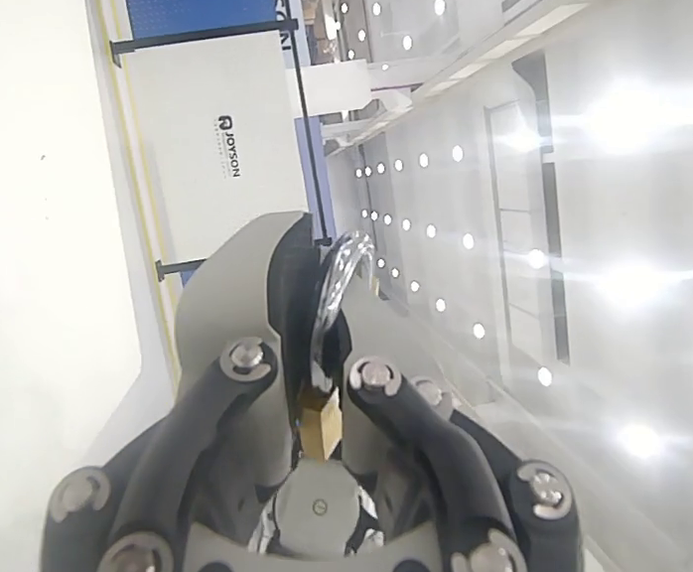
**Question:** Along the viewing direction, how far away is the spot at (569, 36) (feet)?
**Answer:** 13.2 feet

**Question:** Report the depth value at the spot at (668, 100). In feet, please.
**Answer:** 10.8 feet

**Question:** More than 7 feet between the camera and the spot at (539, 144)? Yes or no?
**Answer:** Yes

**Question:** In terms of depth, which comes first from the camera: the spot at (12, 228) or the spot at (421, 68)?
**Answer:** The spot at (12, 228)

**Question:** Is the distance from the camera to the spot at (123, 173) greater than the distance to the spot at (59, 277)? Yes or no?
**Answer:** Yes

